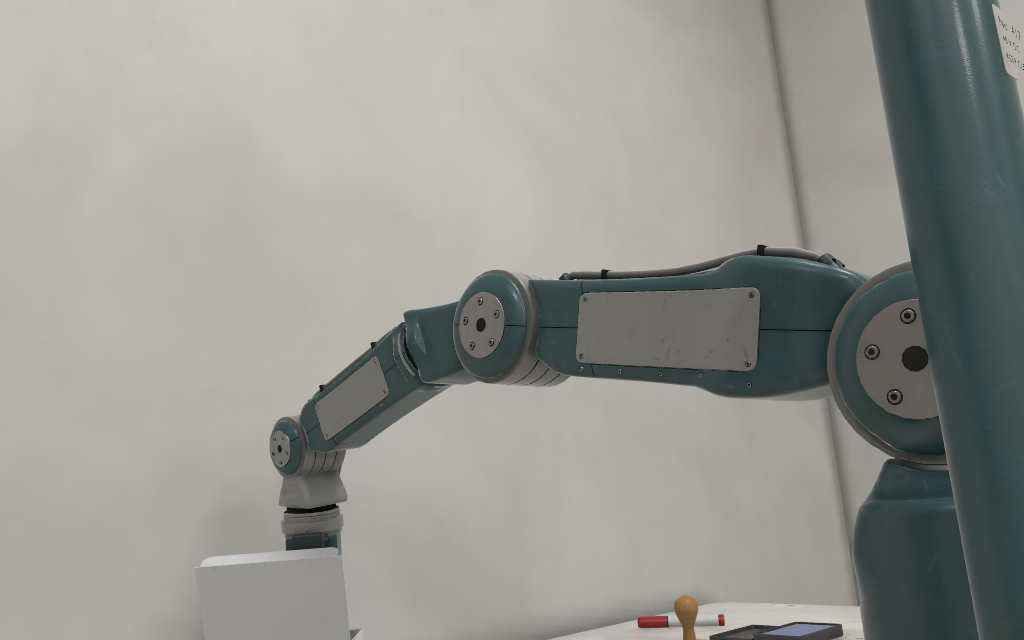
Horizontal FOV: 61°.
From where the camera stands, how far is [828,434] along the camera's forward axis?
2086 millimetres

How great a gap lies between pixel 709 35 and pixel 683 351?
5.515ft

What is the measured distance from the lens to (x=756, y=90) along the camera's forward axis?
7.212ft

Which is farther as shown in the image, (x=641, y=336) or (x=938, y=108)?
(x=641, y=336)

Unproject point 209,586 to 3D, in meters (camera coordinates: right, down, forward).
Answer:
(-0.316, 0.278, 0.913)

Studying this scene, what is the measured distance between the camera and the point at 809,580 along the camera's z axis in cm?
190.3

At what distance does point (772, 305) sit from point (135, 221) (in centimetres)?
82.2

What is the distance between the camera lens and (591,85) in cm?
174.8

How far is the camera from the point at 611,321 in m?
0.665

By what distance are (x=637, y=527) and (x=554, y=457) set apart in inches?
9.16

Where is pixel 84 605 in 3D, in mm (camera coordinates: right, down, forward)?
(-466, 311, 952)

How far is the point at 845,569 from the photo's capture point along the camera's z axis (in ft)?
6.599

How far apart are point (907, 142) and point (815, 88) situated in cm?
199.8

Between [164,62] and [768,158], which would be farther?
[768,158]

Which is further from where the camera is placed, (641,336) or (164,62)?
(164,62)

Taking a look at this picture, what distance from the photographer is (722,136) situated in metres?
2.043

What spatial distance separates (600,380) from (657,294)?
0.959 m

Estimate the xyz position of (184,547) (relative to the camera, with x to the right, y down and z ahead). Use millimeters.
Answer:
(-388, 269, 1035)

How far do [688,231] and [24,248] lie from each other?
1286 millimetres

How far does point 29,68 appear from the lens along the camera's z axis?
103.0 centimetres

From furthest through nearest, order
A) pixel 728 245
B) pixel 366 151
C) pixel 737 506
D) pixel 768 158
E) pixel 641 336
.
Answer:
pixel 768 158 → pixel 728 245 → pixel 737 506 → pixel 366 151 → pixel 641 336

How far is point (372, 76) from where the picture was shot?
4.512 ft

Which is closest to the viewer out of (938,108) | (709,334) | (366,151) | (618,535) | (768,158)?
(938,108)
